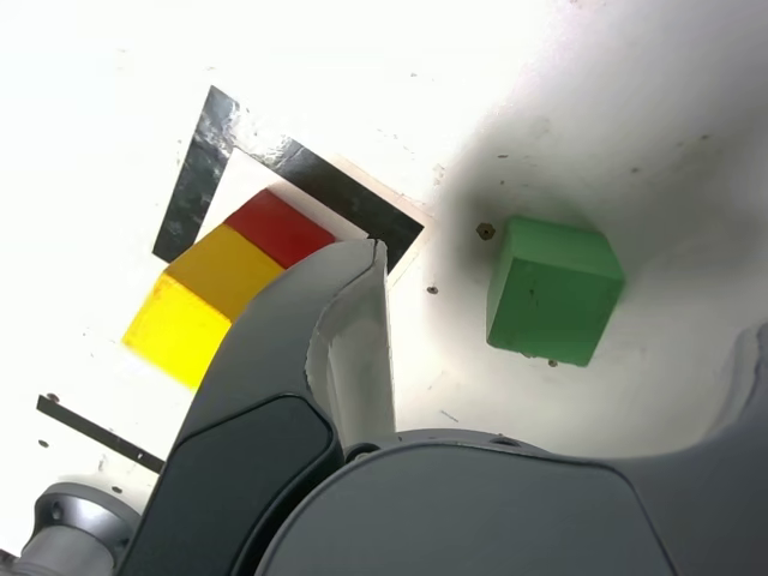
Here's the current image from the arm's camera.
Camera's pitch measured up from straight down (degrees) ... 33 degrees
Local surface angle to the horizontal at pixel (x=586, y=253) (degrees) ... 90 degrees
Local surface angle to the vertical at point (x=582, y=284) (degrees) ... 87 degrees
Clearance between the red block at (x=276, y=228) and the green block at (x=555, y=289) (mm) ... 70 mm
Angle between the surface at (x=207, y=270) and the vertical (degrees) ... 1 degree
